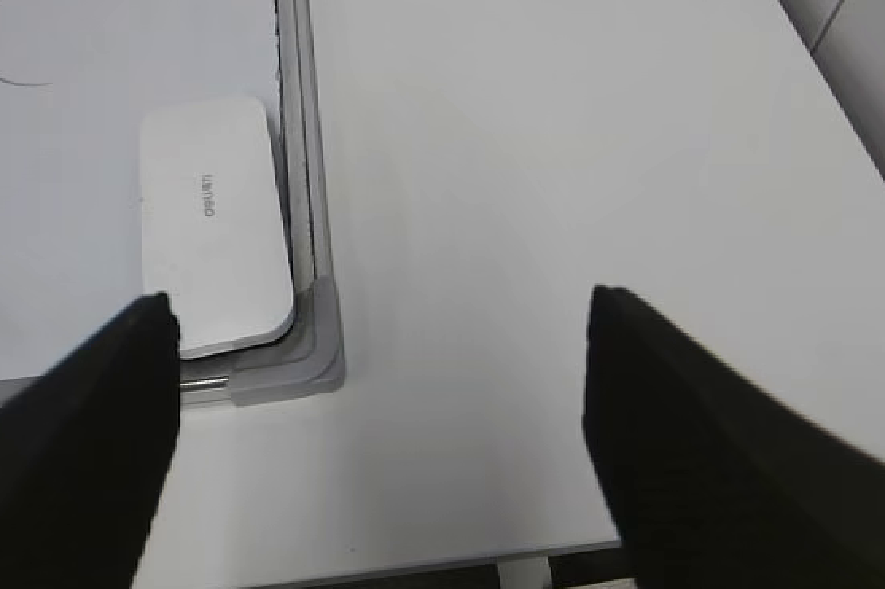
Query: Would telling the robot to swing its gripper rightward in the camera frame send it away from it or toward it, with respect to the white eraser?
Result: Away from it.
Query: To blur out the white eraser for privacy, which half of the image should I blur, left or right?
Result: Left.
